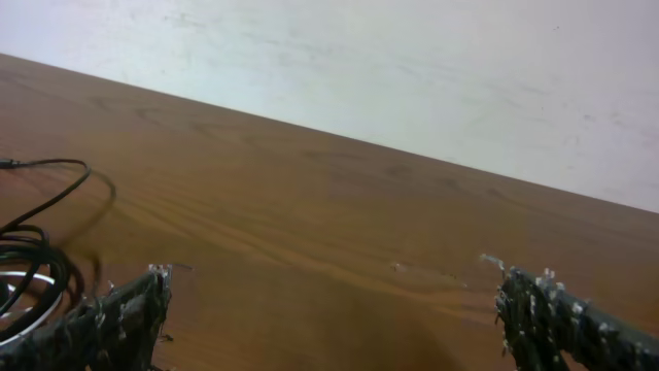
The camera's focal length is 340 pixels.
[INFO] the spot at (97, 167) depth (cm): 42.1
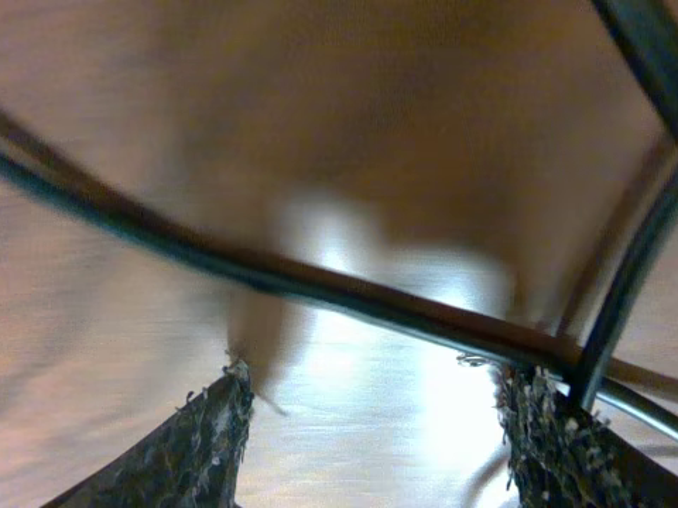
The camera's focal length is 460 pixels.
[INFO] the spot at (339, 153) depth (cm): 7.6
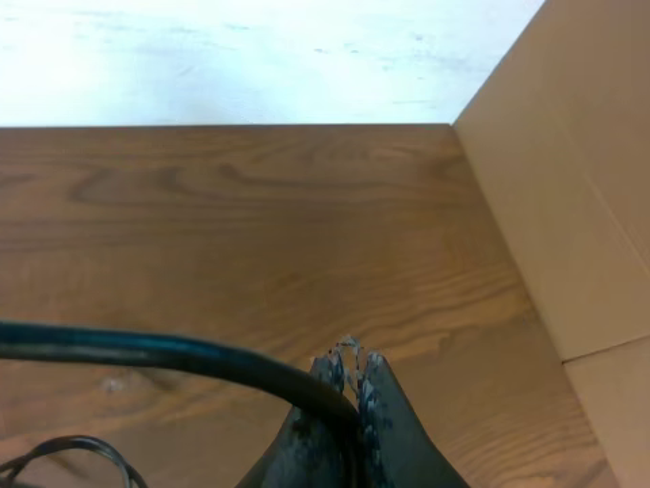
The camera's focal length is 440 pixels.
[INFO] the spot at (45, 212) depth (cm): 47.5
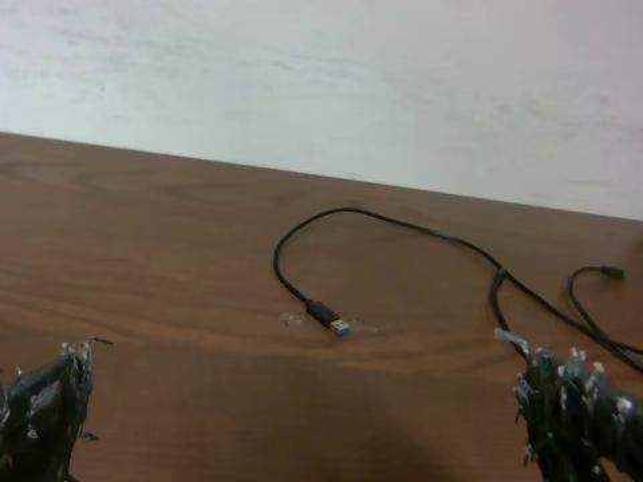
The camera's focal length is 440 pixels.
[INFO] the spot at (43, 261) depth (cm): 36.5
